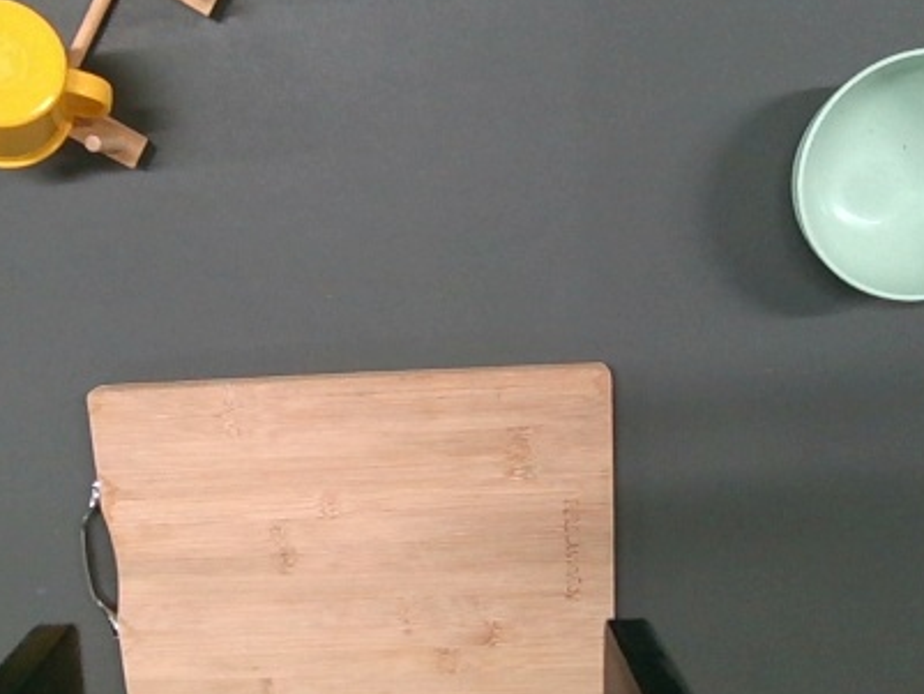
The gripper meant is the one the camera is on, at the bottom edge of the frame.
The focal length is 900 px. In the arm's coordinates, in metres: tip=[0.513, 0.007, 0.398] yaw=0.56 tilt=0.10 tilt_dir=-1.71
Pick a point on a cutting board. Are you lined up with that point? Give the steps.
Cutting board: pixel (349, 538)
Spot straight below the gripper: (427, 335)
Gap right in the picture ≈ -0.054 m
Gap up in the picture ≈ -0.131 m
Picture right, in the arm's axes = (cos(yaw), sin(yaw)) = (cos(0.56), sin(0.56)) = (0.847, 0.531)
Picture up, in the arm's axes = (-sin(yaw), cos(yaw)) = (-0.531, 0.847)
Move = gap right × picture right + gap up × picture up = -0.054 × (0.847, 0.531) + (-0.131) × (-0.531, 0.847) = (0.024, -0.140) m
New position = tip + move = (0.513, 0.007) + (0.024, -0.140) = (0.537, -0.133) m
Length of the move = √(0.024² + (-0.140)²) = 0.142 m
Lined up (within 0.02 m)? 0.142 ≥ 0.02, so no
